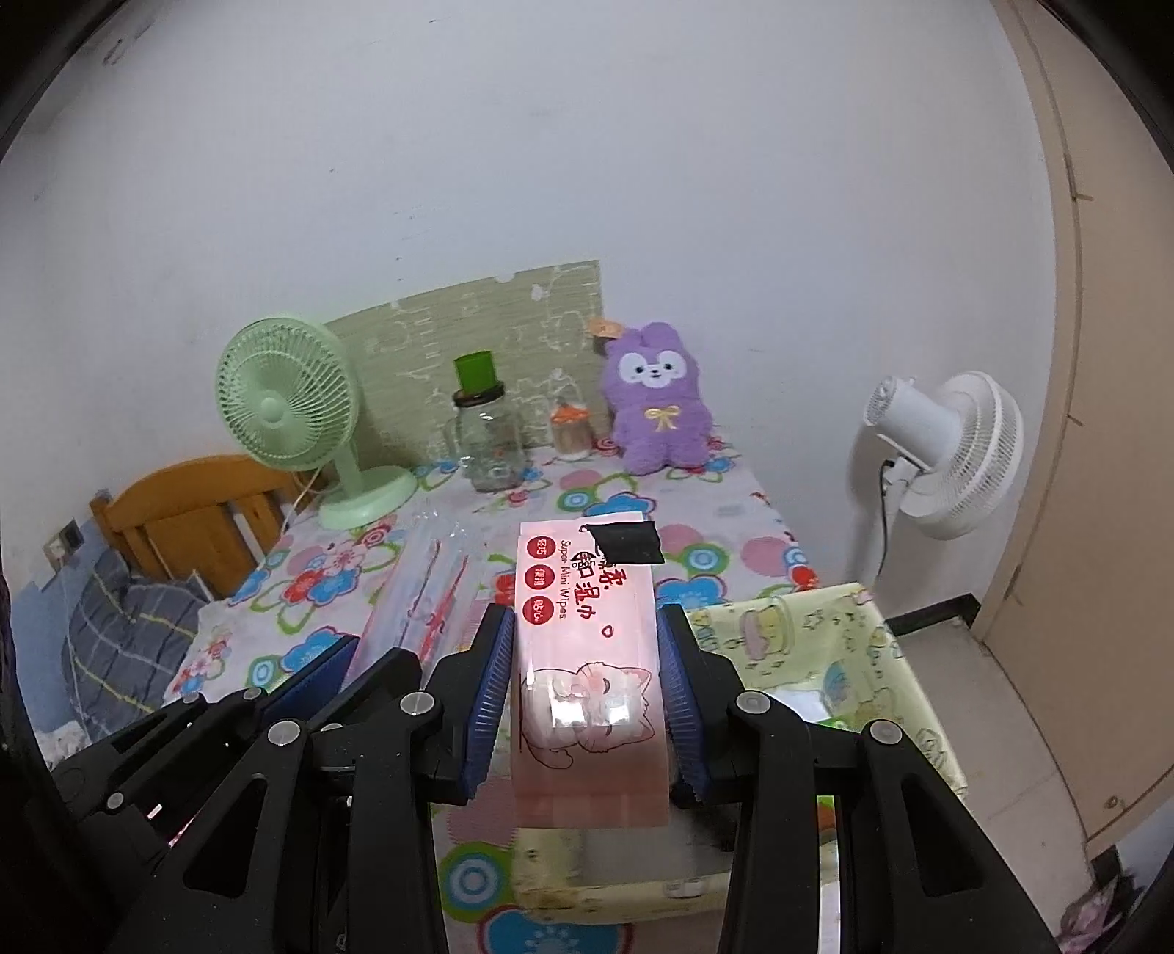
**Question:** In the camera image, which one lacks the other on its right side: the purple plush or the white fan?
**Answer:** the white fan

**Question:** For the white fan to come late in a sideways sweep across the picture, which side should the sweep start on, right or left?
**Answer:** left

**Question:** A gripper starting at the camera moves straight at a fixed speed. Which of the purple plush or the pink wipes pack takes less time to reach?
**Answer:** the pink wipes pack

